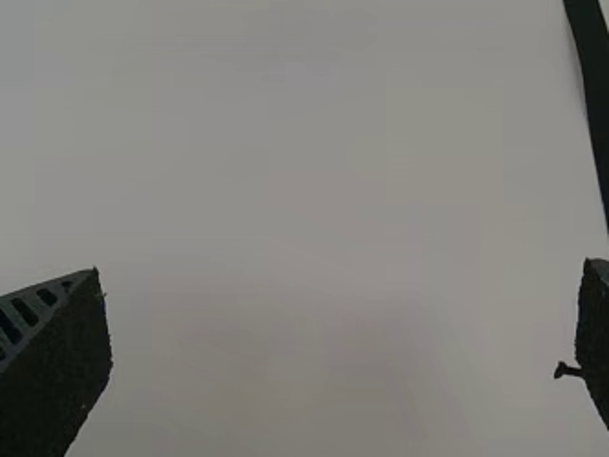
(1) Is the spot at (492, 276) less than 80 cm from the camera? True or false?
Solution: True
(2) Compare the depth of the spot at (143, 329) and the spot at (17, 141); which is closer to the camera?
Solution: The spot at (143, 329)
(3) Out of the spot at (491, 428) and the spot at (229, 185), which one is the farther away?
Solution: The spot at (229, 185)
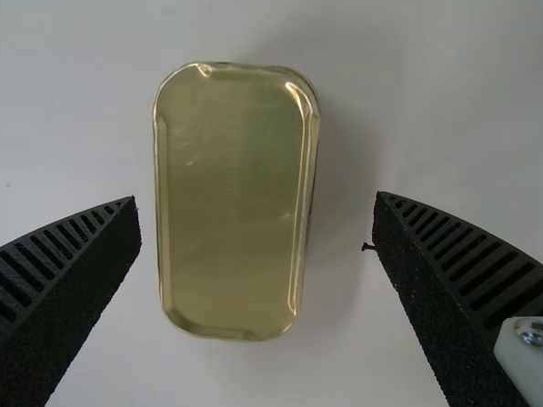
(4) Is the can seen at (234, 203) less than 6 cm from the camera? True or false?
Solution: False
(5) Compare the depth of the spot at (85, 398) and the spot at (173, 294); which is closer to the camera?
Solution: The spot at (173, 294)
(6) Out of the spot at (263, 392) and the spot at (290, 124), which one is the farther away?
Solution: The spot at (263, 392)
